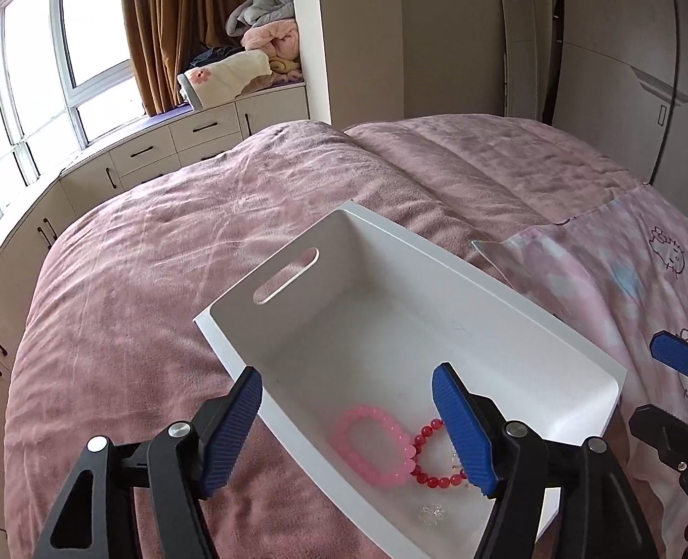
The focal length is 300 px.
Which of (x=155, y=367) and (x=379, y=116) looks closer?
(x=155, y=367)

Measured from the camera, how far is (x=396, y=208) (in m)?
0.380

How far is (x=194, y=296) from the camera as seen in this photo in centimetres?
35.9

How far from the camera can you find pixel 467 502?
184 mm

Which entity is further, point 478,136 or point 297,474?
point 478,136

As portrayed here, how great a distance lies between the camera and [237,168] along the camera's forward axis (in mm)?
569

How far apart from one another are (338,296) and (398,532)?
0.836 feet

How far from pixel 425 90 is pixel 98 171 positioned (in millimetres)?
1783

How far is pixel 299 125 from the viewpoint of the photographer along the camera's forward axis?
63.1 cm

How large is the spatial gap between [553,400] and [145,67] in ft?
7.299

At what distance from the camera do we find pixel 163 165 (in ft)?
4.280

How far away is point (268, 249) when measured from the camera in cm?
40.6

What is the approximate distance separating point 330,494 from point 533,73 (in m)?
2.387

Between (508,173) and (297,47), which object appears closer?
(508,173)

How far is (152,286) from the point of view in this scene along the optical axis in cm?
37.3

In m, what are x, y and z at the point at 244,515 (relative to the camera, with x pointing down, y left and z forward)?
(0.203, 0.087, 0.194)

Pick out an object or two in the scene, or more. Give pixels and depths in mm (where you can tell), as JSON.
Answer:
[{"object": "white tray", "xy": [509, 295], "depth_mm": 193}, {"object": "red bead bracelet", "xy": [433, 466]}, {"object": "pink bead bracelet", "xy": [372, 446]}]

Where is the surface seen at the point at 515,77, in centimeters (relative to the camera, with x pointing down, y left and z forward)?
(-131.6, -109.2, 139.8)
